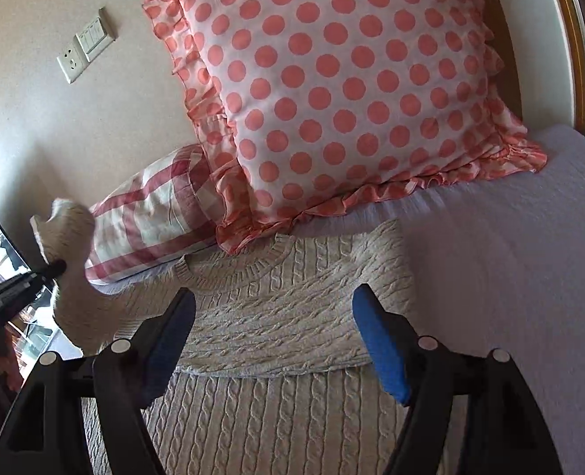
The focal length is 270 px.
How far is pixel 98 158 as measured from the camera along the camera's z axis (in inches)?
20.03

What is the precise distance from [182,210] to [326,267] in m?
0.24

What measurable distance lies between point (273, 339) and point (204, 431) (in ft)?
0.38

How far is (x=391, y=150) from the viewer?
1.046ft

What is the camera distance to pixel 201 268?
1.344 ft

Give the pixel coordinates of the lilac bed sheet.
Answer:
[520, 264]

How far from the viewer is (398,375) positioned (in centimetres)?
6.8

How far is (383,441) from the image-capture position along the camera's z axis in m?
0.15

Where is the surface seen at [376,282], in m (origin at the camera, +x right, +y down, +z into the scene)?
(0.080, 0.043, 0.249)

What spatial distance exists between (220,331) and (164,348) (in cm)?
22.8

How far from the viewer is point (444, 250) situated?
258 mm

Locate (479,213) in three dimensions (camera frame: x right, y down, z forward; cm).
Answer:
(22.3, -2.4, 26.8)

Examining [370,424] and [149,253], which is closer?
[370,424]

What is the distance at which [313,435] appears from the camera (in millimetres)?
167

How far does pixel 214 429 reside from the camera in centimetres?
19.3

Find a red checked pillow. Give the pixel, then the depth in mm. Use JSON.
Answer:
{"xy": [155, 224], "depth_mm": 401}

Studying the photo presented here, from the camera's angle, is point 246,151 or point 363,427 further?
point 246,151

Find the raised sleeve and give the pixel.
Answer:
[69,233]

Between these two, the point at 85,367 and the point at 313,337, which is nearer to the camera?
the point at 85,367

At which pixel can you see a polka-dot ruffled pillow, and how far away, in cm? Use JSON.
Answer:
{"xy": [342, 77], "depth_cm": 28.0}

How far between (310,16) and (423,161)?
0.776 ft

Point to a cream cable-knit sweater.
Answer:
(275, 321)
